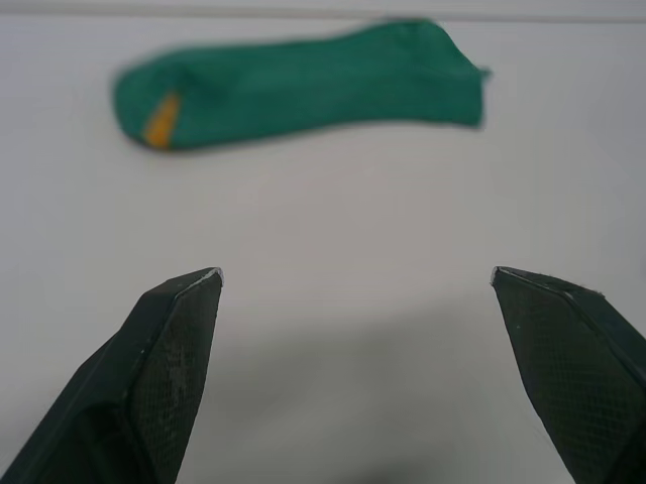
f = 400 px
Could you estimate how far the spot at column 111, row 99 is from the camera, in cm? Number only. 20.6
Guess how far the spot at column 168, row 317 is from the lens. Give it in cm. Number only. 6.9
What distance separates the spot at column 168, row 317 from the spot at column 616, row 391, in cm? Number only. 7.3
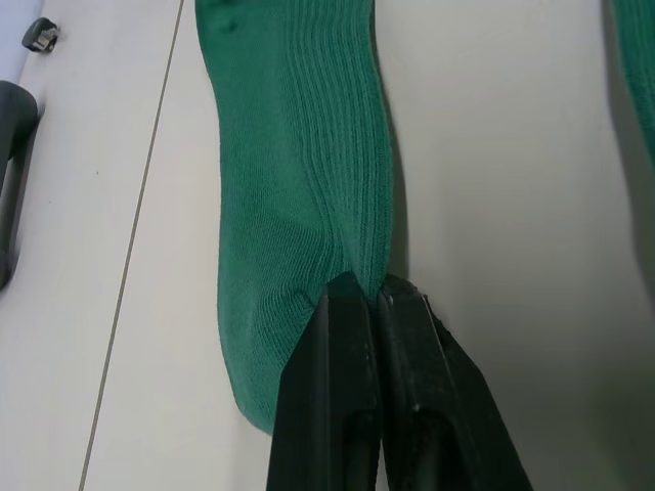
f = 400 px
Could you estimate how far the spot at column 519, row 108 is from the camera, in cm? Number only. 10.7
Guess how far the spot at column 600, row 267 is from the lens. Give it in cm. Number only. 8.8
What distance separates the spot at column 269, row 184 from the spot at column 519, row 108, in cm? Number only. 7.3
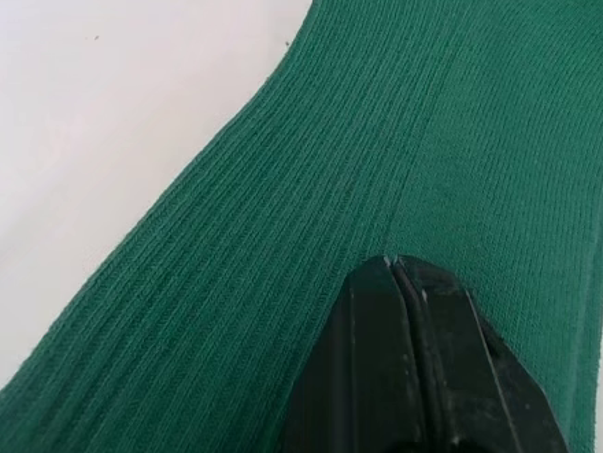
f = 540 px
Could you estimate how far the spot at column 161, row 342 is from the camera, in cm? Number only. 8.4
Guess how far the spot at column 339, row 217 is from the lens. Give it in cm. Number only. 10.0
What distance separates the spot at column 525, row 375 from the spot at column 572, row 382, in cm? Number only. 3.4
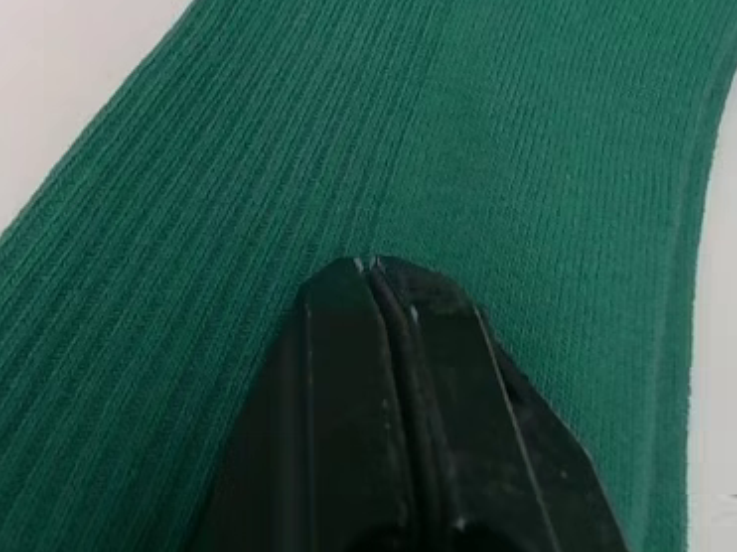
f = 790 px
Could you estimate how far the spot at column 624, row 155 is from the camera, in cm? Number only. 11.2
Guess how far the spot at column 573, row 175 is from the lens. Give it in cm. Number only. 10.9
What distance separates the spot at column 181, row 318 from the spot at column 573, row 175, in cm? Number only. 5.6
